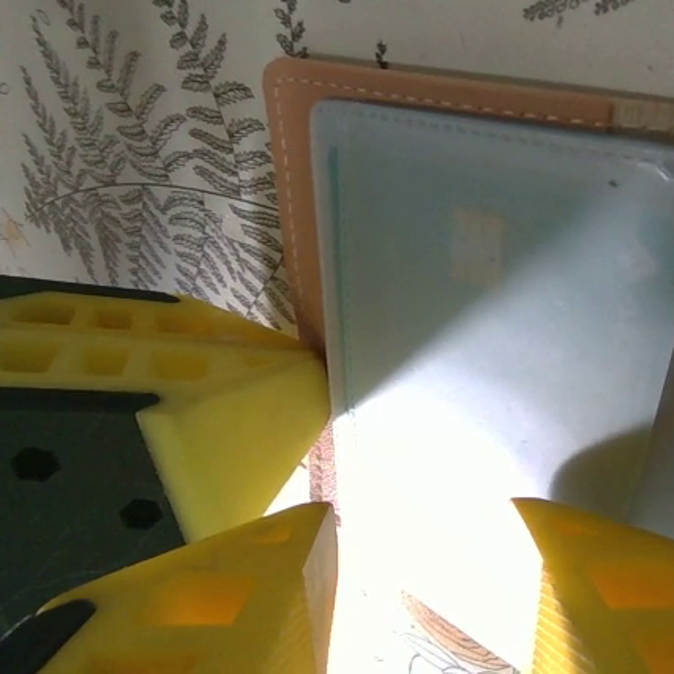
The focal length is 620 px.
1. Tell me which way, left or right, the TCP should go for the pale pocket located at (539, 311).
right
